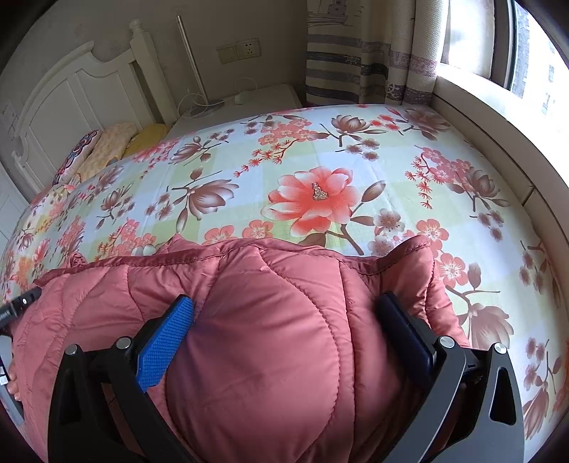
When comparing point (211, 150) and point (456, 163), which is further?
point (211, 150)

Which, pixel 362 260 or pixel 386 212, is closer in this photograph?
pixel 362 260

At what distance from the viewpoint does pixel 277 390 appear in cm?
7.5

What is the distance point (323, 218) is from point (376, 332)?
0.319 ft

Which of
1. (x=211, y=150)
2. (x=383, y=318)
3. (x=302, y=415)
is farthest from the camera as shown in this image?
(x=211, y=150)

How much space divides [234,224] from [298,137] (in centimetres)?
13.6

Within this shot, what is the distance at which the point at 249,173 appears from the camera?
214 millimetres

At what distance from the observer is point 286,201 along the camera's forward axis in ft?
0.608

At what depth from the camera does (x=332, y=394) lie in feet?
0.253

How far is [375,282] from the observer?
4.84 inches

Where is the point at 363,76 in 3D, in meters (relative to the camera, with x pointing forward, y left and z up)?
(0.403, -0.186, 0.379)

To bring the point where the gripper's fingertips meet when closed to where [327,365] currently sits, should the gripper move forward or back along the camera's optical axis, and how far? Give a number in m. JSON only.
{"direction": "back", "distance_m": 0.045}

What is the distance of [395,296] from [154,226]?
0.704ft

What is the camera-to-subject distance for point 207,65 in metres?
0.685

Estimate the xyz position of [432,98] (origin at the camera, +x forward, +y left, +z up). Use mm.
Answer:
(259, -250, 232)

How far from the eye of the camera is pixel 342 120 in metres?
0.256

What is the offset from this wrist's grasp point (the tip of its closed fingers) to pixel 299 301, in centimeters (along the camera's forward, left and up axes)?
(-2.6, -0.5, 0.4)

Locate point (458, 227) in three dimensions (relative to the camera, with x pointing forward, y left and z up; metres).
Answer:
(0.146, -0.147, 0.007)

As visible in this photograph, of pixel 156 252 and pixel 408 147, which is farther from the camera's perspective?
pixel 408 147

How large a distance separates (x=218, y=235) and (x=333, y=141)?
160 mm

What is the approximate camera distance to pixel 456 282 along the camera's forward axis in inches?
4.76

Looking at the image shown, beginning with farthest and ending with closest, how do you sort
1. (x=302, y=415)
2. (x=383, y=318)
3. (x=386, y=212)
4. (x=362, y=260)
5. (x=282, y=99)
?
(x=282, y=99) > (x=386, y=212) > (x=362, y=260) > (x=383, y=318) > (x=302, y=415)

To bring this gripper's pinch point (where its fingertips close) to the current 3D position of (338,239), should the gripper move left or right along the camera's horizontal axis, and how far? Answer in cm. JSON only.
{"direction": "right", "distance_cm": 3.7}

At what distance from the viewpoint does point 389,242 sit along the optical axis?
0.149 m

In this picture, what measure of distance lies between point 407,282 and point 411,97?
333mm

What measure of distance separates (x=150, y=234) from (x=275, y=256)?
0.471 feet

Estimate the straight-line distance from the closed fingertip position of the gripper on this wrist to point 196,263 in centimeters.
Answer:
6.3
